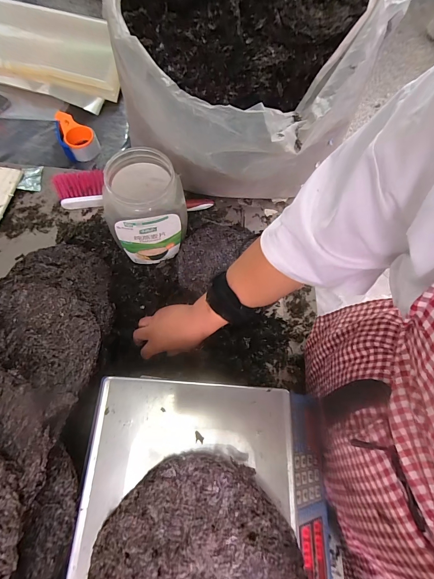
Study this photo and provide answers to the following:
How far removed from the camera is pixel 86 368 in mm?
368

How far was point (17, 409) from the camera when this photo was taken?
31.3 cm

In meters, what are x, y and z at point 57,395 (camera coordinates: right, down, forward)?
(-0.191, 0.124, 0.344)

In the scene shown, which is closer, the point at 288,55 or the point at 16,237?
the point at 288,55

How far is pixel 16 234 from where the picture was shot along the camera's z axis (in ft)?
2.002

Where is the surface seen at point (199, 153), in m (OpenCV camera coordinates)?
(-0.032, -0.242, 0.499)

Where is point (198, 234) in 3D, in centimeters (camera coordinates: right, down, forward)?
(-4.1, -11.7, 59.5)

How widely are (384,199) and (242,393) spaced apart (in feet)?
0.866

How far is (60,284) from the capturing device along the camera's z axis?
447 mm

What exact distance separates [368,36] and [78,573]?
0.845 m

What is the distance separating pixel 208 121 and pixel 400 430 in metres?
0.438

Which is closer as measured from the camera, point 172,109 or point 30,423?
point 30,423

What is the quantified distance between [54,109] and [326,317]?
0.975 meters

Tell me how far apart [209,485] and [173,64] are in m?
0.706

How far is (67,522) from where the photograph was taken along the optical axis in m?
0.325

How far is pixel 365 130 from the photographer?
0.230m

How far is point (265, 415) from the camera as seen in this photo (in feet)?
1.194

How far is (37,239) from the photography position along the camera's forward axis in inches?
24.17

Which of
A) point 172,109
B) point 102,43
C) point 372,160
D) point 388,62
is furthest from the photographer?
point 388,62

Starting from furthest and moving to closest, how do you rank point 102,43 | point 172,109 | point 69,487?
point 102,43 > point 172,109 > point 69,487

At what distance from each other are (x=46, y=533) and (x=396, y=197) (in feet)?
1.493

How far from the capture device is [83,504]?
1.032ft
